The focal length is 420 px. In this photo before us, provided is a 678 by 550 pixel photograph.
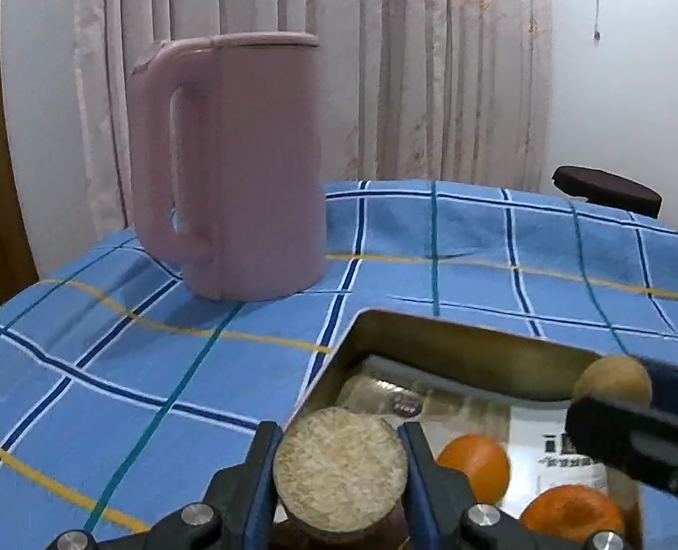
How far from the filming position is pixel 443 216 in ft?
1.393

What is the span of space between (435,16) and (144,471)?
1.612 metres

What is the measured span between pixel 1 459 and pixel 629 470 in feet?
0.910

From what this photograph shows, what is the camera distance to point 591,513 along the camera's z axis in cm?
12.0

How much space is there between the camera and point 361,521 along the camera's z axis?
0.083 metres

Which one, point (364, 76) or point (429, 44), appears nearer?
point (364, 76)

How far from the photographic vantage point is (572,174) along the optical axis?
6.326ft

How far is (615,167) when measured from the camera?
215.7 centimetres

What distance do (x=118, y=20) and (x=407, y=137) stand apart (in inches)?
39.49

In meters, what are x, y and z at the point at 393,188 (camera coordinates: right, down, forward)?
(0.059, -0.095, 0.453)

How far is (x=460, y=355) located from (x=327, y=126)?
111.3cm

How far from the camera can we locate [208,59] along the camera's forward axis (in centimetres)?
25.8

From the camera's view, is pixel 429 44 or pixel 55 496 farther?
pixel 429 44

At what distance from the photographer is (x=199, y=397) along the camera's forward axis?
0.767 ft

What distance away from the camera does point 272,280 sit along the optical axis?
1.135 feet

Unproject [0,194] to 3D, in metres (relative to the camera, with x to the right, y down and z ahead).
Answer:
(-0.719, -0.199, 0.682)

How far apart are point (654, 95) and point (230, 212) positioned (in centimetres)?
267.1

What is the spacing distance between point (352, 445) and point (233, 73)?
0.874ft

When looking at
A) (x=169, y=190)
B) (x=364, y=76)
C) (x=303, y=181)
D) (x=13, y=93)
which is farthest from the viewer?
(x=364, y=76)

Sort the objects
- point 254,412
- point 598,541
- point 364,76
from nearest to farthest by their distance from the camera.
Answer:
point 598,541 → point 254,412 → point 364,76

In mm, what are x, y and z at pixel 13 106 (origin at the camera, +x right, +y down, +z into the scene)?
(-668, -380, 637)

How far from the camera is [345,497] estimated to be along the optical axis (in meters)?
0.088

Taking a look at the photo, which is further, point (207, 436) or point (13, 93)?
point (13, 93)
